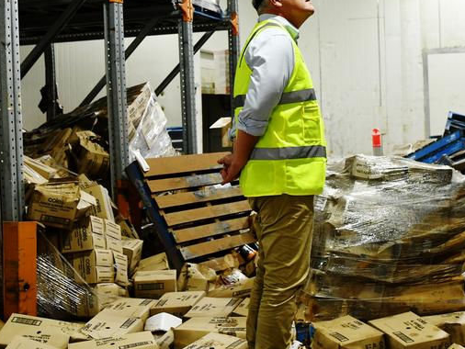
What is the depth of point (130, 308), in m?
4.547
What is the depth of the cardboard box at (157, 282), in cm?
517.6
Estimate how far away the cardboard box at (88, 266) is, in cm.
494.9
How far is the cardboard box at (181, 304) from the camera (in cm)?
468.0
